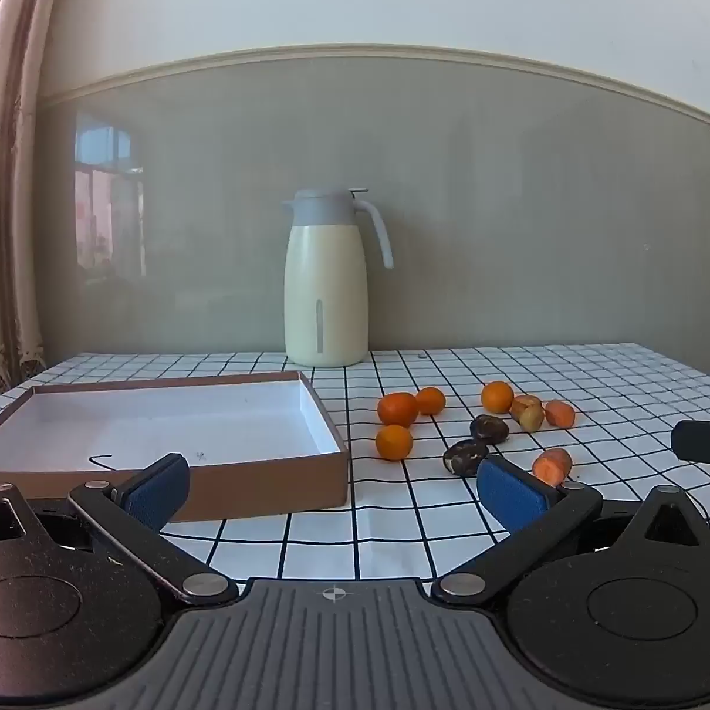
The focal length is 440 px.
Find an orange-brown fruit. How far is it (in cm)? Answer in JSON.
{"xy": [398, 406], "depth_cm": 44.7}
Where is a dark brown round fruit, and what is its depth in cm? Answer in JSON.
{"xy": [463, 456], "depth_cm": 35.1}
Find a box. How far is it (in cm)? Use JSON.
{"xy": [261, 446], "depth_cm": 41.9}
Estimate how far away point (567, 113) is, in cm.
69.4
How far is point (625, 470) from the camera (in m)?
0.33
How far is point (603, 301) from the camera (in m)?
0.78
